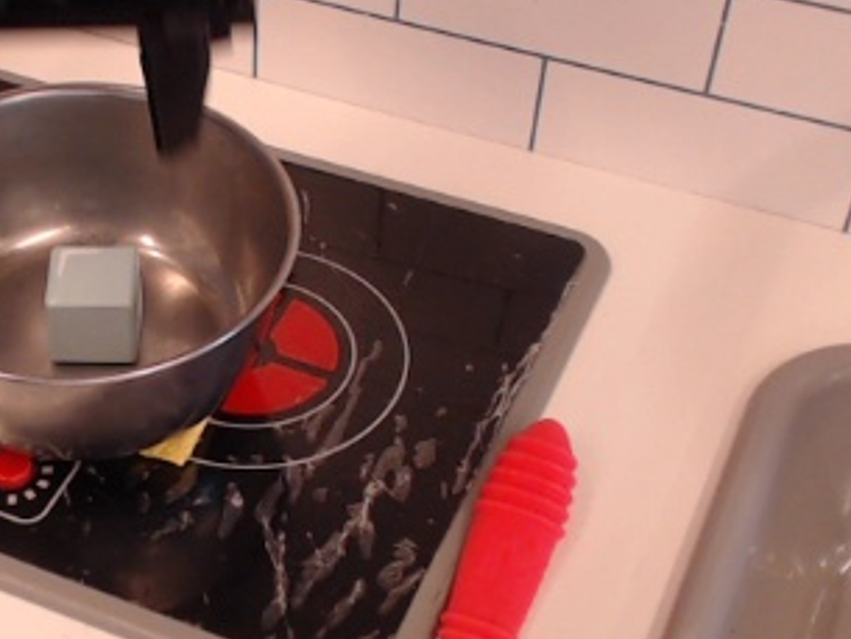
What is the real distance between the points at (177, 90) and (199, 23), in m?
0.023
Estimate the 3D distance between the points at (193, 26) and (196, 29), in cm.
0.1
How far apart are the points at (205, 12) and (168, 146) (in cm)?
4.6
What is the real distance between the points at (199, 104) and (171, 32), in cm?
2.9
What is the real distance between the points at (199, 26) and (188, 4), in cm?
0.7
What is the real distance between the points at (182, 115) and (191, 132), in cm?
0.8
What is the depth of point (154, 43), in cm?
41.1
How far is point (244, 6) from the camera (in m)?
0.413
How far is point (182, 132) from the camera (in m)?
0.441
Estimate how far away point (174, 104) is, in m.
0.430
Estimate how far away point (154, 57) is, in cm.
41.5
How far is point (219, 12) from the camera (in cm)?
41.5
